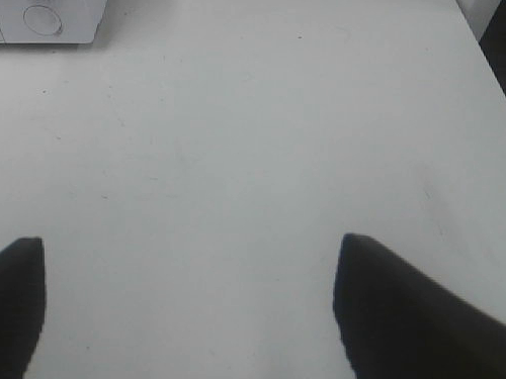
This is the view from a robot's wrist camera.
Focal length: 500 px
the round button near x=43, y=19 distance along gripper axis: 41.5 cm
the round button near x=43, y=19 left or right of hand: Left
